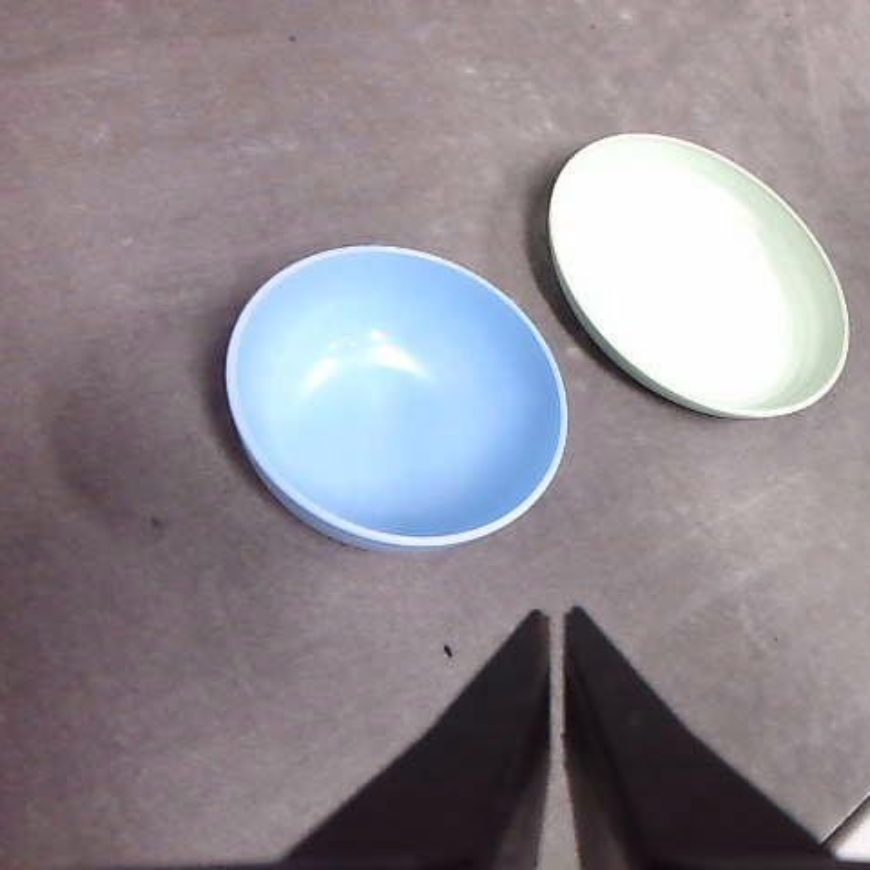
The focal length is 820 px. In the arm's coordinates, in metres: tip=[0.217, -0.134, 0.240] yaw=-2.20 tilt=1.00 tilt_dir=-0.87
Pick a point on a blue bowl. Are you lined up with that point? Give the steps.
Blue bowl: pixel (397, 394)
Going straight down, the gripper lands at: (351, 846)
Error right in the image ≈ -0.007 m (measured parallel to the ground, though from here the point appears right of the landing spot)
Error up in the image ≈ 0.183 m
Image right, in the arm's axes = (cos(yaw), sin(yaw)) = (cos(-2.20), sin(-2.20)) = (-0.589, -0.808)
Image up, in the arm's axes = (-sin(yaw), cos(yaw)) = (0.808, -0.589)
Move = error right * image right + error up * image up = -0.007 * (-0.589, -0.808) + 0.183 * (0.808, -0.589) = (0.152, -0.102) m
New position = tip + move = (0.217, -0.134) + (0.152, -0.102) = (0.369, -0.236) m
Length of the move = sqrt(0.152^2 + (-0.102)^2) = 0.183 m
Lined up (within 0.02 m)? 0.183 >= 0.02, so no
